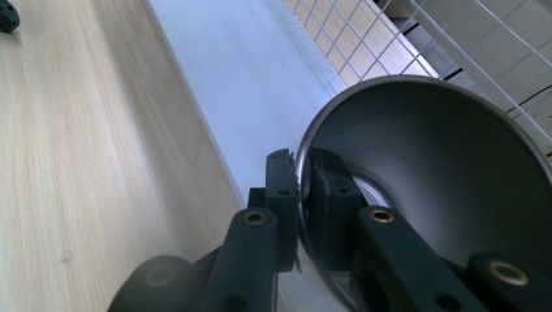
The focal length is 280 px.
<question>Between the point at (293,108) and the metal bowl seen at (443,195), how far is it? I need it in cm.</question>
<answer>Close to 13.6 cm.</answer>
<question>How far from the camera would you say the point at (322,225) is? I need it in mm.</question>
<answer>Estimated at 83 mm.</answer>
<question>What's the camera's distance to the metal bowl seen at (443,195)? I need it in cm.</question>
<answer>About 16.1 cm.</answer>
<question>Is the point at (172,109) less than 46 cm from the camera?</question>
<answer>yep</answer>
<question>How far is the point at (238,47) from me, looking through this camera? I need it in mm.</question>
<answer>Looks like 270 mm.</answer>
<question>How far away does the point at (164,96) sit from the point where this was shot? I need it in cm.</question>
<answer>Looks like 23.3 cm.</answer>
